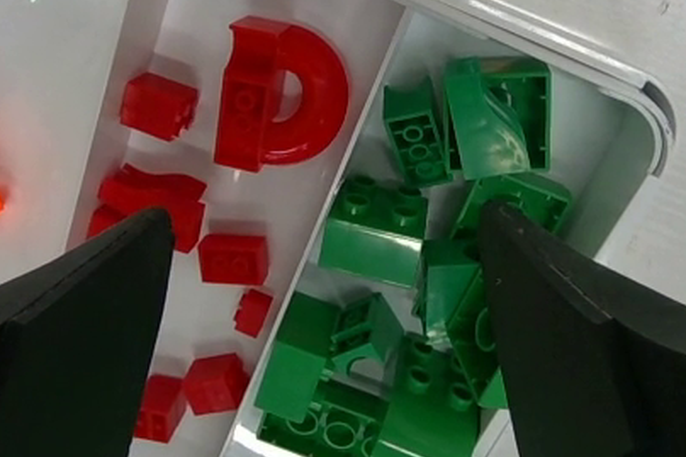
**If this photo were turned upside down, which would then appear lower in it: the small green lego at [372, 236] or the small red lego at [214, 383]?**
the small green lego

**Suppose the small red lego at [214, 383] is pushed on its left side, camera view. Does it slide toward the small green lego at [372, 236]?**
yes

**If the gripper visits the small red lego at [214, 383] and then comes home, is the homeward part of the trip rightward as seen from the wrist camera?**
yes

